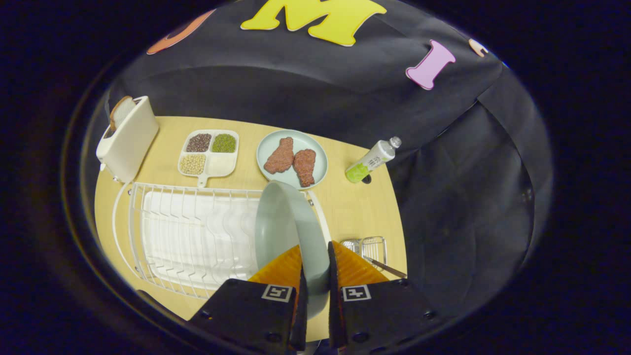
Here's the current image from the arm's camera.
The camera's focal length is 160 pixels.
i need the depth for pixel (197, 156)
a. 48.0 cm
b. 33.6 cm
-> b.
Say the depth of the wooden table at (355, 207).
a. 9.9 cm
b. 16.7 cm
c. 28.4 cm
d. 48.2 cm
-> d.
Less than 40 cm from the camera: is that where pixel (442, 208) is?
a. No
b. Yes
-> a.
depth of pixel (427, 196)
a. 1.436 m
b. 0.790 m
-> b.
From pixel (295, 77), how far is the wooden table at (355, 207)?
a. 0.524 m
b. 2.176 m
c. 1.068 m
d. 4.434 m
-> a.
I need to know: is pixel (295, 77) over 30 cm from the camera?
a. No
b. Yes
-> b.
